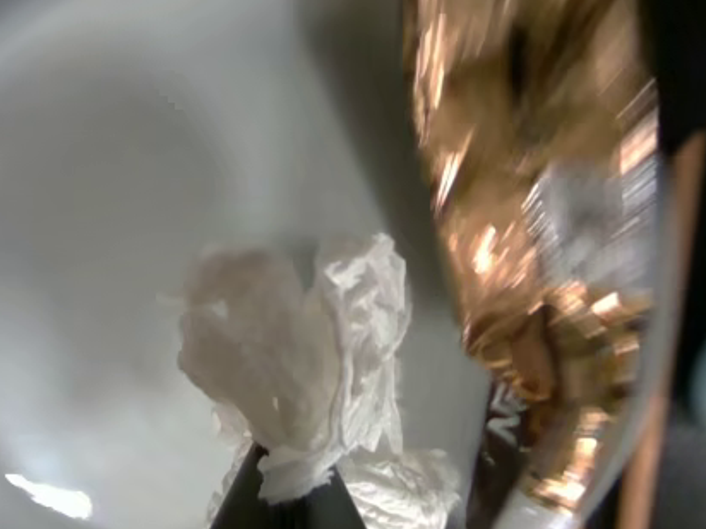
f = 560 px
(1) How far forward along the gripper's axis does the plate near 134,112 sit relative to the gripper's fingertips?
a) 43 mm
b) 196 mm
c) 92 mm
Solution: a
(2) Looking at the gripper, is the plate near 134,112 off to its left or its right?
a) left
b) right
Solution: a
